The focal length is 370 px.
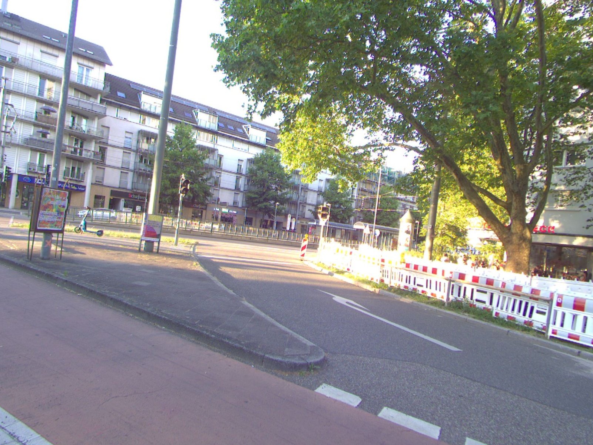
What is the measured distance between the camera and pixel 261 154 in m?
61.0

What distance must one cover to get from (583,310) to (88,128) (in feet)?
174

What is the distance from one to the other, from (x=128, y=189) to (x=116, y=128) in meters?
8.27

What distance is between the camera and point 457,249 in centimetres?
3002

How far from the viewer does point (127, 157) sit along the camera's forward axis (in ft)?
169

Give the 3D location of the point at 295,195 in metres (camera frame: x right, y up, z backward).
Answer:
(-0.34, 4.85, -68.12)

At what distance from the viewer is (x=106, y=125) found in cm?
4934

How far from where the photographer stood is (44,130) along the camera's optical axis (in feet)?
137

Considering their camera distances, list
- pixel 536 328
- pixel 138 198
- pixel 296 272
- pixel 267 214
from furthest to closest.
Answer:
pixel 267 214 → pixel 138 198 → pixel 296 272 → pixel 536 328

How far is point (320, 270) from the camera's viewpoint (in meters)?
16.9

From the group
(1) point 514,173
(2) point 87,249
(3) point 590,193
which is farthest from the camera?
(3) point 590,193

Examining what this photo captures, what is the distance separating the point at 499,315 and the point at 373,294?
344cm

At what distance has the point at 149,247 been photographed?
480 inches

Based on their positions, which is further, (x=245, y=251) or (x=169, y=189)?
(x=169, y=189)

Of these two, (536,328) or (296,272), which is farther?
(296,272)

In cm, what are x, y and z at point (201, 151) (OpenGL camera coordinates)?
(-1532, 1096, -5824)

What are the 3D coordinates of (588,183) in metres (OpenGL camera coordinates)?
(18.43, 2.36, -24.09)

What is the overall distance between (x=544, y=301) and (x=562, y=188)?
2091 centimetres

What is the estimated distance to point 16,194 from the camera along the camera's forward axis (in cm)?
4339

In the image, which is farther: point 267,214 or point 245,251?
point 267,214

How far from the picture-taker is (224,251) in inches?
767

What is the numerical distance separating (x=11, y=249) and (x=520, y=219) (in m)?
18.0

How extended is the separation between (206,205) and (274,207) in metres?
11.1
